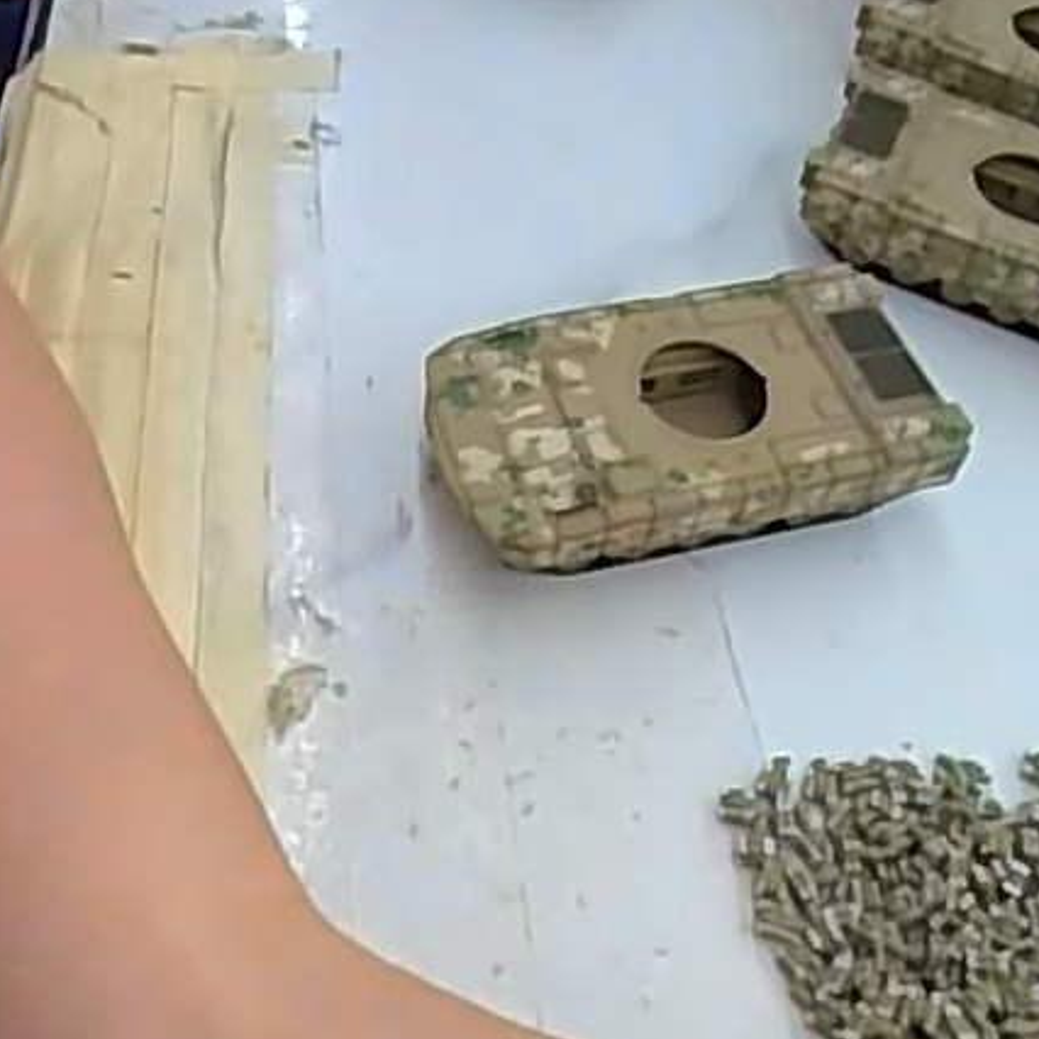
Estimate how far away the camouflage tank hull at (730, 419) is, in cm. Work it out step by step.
Edge pixels: (432, 469), (923, 373)
Physical size ≈ 9.8 cm
Size in the image = √((923 - 432)² + (469 - 373)²) = 500 px
Focal length ≈ 1460 px
Depth = focal length · physical size / size in the image = 1460 · 9.8 / 500 = 28.6 cm
